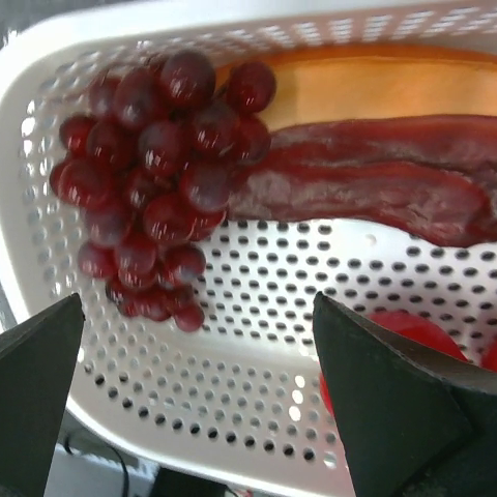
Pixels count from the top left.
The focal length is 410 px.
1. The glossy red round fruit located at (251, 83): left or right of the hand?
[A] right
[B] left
A
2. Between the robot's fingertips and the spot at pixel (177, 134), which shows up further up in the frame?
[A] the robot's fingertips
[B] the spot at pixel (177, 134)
B
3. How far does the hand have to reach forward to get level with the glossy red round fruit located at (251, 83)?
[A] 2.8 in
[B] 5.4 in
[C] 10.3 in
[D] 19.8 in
A
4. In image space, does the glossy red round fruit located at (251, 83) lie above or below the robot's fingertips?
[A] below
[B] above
B
